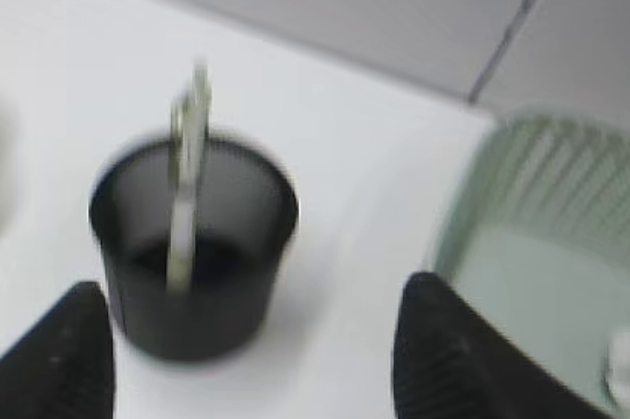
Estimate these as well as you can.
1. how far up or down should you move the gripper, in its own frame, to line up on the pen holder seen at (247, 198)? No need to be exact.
7 centimeters down
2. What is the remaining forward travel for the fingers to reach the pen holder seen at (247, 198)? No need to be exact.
Approx. 20 centimeters
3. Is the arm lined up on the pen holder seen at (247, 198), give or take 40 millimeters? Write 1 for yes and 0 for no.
0
